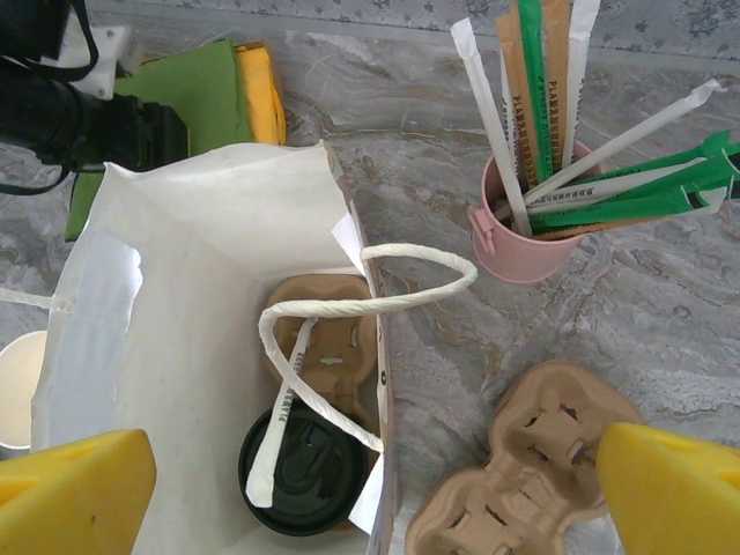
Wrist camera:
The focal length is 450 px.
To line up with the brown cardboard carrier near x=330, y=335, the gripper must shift left.
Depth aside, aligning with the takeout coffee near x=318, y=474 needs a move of 3.5 cm left and 17.0 cm down.
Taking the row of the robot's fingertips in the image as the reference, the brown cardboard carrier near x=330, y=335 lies above it.
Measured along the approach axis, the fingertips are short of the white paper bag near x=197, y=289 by 20.9 cm.
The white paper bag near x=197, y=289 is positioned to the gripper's left.
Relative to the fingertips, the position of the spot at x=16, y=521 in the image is lower.
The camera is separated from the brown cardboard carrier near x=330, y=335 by 44.4 cm.
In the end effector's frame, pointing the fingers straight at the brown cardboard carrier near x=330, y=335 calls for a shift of 4.1 cm left and 16.9 cm down.
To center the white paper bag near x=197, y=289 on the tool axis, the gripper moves 12.1 cm left and 6.8 cm down.
